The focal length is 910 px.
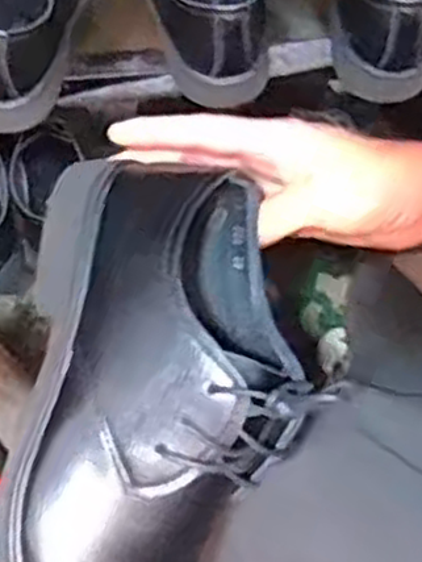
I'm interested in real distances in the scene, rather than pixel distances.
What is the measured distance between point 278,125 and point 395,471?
216 mm

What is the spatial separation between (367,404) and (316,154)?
6.87 inches

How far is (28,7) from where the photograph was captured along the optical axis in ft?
2.301

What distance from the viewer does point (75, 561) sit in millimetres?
395

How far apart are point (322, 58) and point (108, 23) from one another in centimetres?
57.8

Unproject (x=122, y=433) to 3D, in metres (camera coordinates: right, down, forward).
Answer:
(-0.037, 0.063, 0.394)

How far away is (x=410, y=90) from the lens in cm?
68.3

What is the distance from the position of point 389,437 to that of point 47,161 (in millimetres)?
484

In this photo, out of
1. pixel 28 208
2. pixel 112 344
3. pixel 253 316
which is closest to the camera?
pixel 112 344

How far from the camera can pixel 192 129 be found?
1.468ft

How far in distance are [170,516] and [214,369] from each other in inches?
2.60

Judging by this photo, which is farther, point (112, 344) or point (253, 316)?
point (253, 316)

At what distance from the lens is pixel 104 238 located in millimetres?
420

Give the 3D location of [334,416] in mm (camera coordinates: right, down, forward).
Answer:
(70, 76, 547)

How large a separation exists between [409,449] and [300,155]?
19.6cm

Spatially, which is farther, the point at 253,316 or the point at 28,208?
the point at 28,208

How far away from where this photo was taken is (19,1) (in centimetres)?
69.6

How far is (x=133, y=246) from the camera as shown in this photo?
41.4 cm

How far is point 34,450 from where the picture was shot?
16.07 inches

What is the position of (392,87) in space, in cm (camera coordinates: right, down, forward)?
(13.4, -14.4, 67.6)

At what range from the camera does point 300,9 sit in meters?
1.204

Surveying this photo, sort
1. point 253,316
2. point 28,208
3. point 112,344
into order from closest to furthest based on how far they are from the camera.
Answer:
point 112,344
point 253,316
point 28,208
